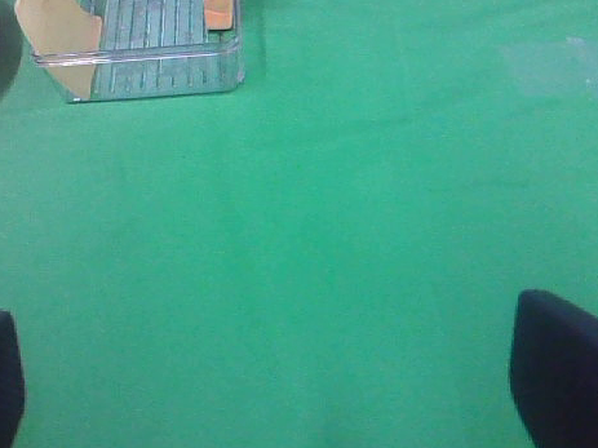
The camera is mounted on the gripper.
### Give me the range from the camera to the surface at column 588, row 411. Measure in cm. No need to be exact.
10 cm

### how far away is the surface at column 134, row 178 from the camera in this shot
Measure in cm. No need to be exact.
39 cm

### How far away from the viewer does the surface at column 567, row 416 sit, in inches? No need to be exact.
4 in

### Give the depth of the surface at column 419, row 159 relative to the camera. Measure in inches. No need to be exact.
16 in

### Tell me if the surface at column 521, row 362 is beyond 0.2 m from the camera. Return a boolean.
False

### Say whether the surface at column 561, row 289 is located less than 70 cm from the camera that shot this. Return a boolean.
True

